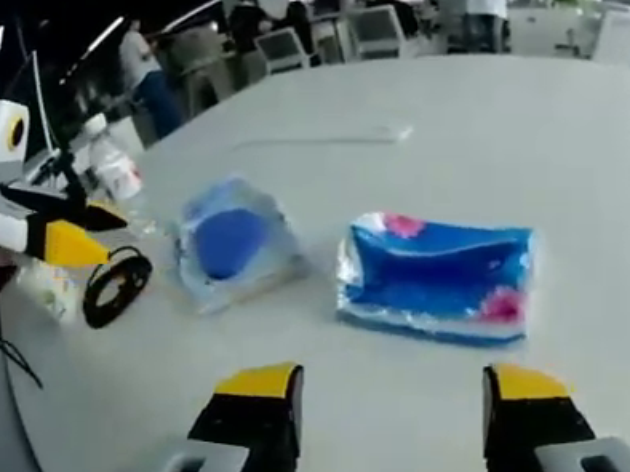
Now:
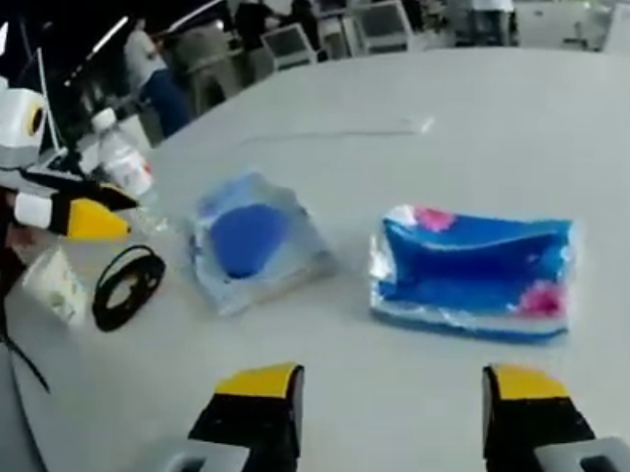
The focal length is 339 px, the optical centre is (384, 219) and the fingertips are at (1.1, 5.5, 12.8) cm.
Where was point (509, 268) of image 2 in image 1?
[471, 273]
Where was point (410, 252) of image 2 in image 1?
[378, 257]
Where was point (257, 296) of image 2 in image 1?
[236, 295]
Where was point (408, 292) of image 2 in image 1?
[374, 295]
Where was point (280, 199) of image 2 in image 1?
[260, 204]
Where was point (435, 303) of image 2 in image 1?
[398, 306]
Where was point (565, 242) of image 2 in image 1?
[525, 250]
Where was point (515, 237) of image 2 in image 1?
[475, 244]
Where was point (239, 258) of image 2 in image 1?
[220, 261]
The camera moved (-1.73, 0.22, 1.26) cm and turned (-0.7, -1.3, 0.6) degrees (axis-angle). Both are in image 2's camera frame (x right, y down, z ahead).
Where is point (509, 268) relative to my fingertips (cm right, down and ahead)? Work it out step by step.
In image 1: (471, 273)
Lens distortion: too large to triangulate
Estimated depth ~ 21.6 cm
Right of the camera ~ 8.4 cm
Down from the camera ~ 3.3 cm
Offset = (right, down, depth) - fingertips = (8.4, 3.3, 21.6) - (1.1, 5.5, 12.8) = (7.3, -2.2, 8.8) cm
Between the fingers? no
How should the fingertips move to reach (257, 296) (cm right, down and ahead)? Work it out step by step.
In image 1: (236, 295)
Lens distortion: too large to triangulate
Estimated depth ~ 25.1 cm
Right of the camera ~ -10.1 cm
Down from the camera ~ 6.1 cm
Offset = (right, down, depth) - fingertips = (-10.1, 6.1, 25.1) - (1.1, 5.5, 12.8) = (-11.2, 0.6, 12.3) cm
Between the fingers? no
